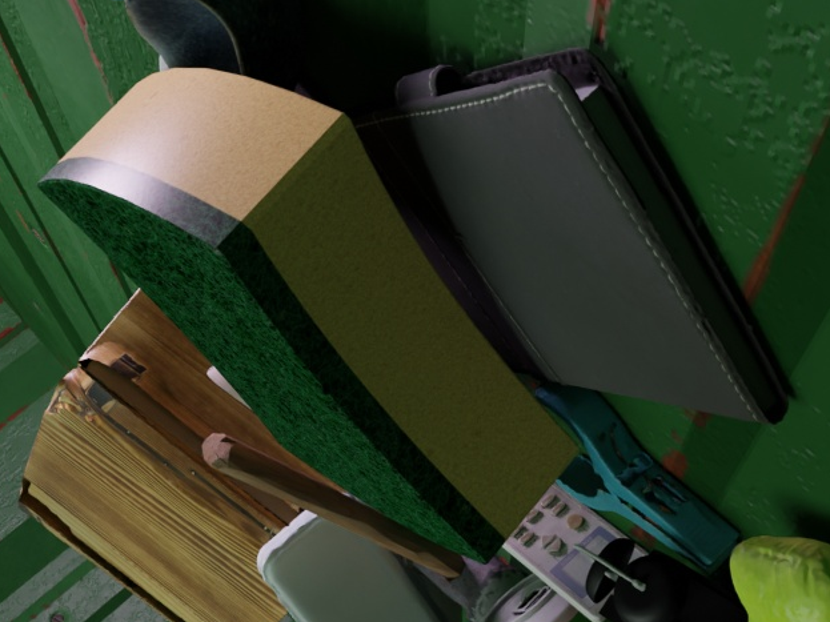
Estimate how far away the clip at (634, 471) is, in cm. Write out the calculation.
Opposite edges: (534, 388), (717, 570)
True size across the view ~ 13.0 cm
Size in the image = sqrt((717 - 534)**2 + (570 - 388)**2) = 258 px
Focal length ~ 1220 px
Distance = focal length * true size / size in the image = 1220 * 13.0 / 258 = 61.5 cm
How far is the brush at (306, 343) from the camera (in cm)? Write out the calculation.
Opposite edges: (132, 88), (530, 510)
True size across the view ~ 28.6 cm
Size in the image = sqrt((530 - 132)**2 + (510 - 88)**2) = 580 px
Distance = focal length * true size / size in the image = 1220 * 28.6 / 580 = 60.2 cm
